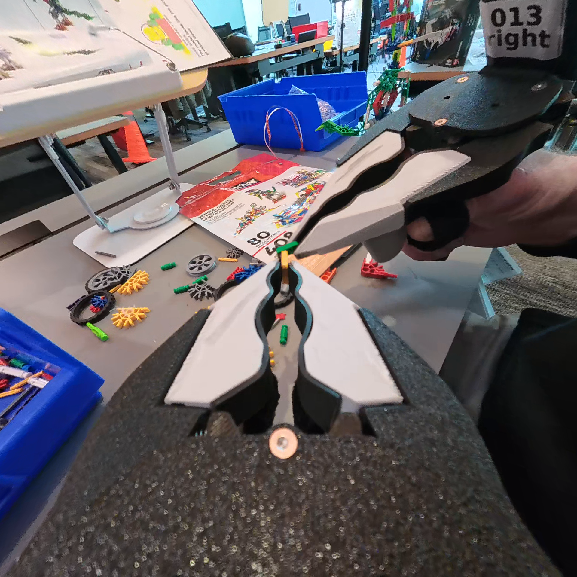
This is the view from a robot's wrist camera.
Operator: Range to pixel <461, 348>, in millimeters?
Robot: approximately 289mm
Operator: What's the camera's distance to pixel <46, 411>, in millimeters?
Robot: approximately 151mm
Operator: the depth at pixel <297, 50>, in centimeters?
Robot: approximately 222.7cm
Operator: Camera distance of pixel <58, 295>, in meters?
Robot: approximately 0.305m
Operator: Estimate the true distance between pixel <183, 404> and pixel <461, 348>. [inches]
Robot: approximately 12.9in
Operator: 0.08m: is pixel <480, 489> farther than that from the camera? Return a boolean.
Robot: false
